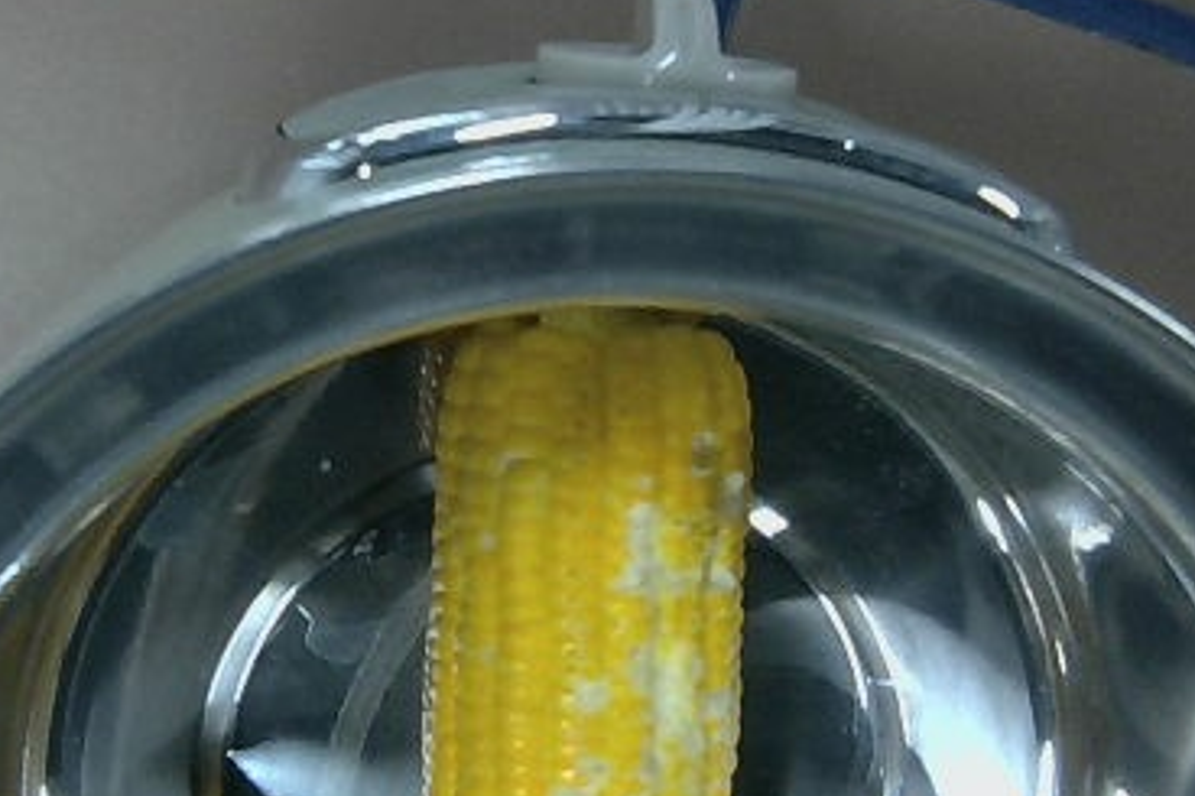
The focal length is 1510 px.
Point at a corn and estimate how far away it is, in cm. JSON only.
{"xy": [595, 423], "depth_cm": 22.2}
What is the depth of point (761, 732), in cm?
29.1
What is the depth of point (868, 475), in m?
0.266
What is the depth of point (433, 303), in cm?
17.8
